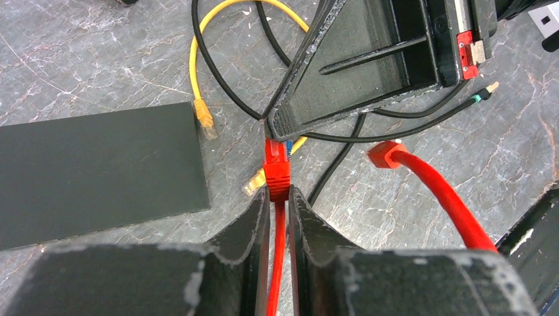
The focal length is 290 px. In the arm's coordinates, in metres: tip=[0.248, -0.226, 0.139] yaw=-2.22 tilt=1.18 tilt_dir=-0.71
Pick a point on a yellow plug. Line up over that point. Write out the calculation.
Yellow plug: pixel (204, 116)
Spot straight below the gripper: (262, 217)
Error right in the picture ≈ -0.058 m
Error up in the picture ≈ 0.091 m
Picture right, in the arm's axes = (cos(yaw), sin(yaw)) = (cos(-2.22), sin(-2.22)) = (-0.605, -0.797)
Picture up, in the arm's axes = (-sin(yaw), cos(yaw)) = (0.797, -0.605)
Move = error right * picture right + error up * picture up = -0.058 * (-0.605, -0.797) + 0.091 * (0.797, -0.605) = (0.108, -0.009) m
New position = tip + move = (0.248, -0.226) + (0.108, -0.009) = (0.356, -0.235) m
Length of the move = sqrt(0.108^2 + (-0.009)^2) = 0.108 m
Lined up to begin with (within 0.02 m)? 0.108 >= 0.02, so no
